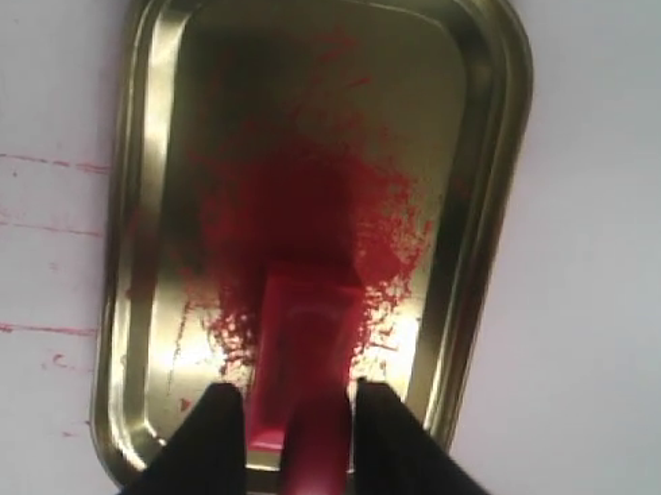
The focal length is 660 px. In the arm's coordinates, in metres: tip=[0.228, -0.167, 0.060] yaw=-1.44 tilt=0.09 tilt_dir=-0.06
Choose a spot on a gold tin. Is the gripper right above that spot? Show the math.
Gold tin: pixel (230, 37)
Going straight down, the gripper lands at: (298, 430)
Gap right in the picture ≈ -0.014 m
Gap up in the picture ≈ 0.068 m
Picture right, in the arm's axes = (cos(yaw), sin(yaw)) = (cos(-1.44), sin(-1.44)) = (0.130, -0.991)
Picture up, in the arm's axes = (-sin(yaw), cos(yaw)) = (0.991, 0.130)
Move = gap right × picture right + gap up × picture up = -0.014 × (0.130, -0.991) + 0.068 × (0.991, 0.130) = (0.066, 0.023) m
Goal = tip + move = (0.228, -0.167) + (0.066, 0.023) = (0.294, -0.144) m
Distance to move = √(0.066² + 0.023²) = 0.070 m
Lined up (within 0.02 m)? 0.070 ≥ 0.02, so no
